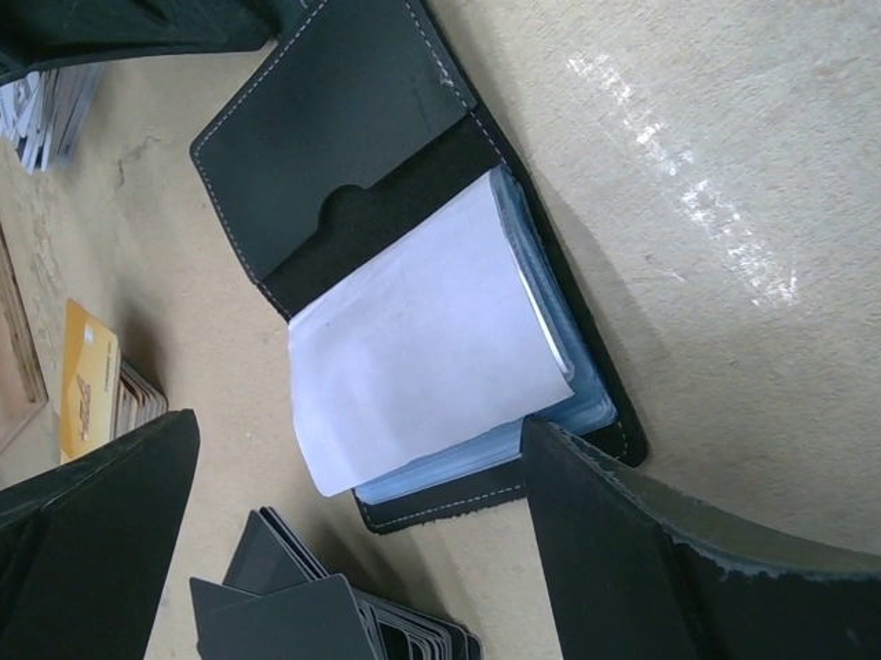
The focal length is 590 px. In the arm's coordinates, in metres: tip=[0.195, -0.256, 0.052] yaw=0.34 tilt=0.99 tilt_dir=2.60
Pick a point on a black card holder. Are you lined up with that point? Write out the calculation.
Black card holder: at (348, 140)
Going straight down, the gripper lands at: (416, 414)
Error right in the picture ≈ -0.031 m
Error up in the picture ≈ 0.078 m
Picture right, in the arm's axes = (cos(yaw), sin(yaw)) = (cos(0.34), sin(0.34)) = (0.943, 0.333)
Picture up, in the arm's axes = (-sin(yaw), cos(yaw)) = (-0.333, 0.943)
Move = error right * picture right + error up * picture up = -0.031 * (0.943, 0.333) + 0.078 * (-0.333, 0.943) = (-0.055, 0.063) m
Target = tip + move = (0.195, -0.256) + (-0.055, 0.063) = (0.140, -0.193) m
Distance to move = sqrt((-0.055)^2 + 0.063^2) = 0.084 m
Lined up (within 0.02 m)? 0.084 >= 0.02, so no
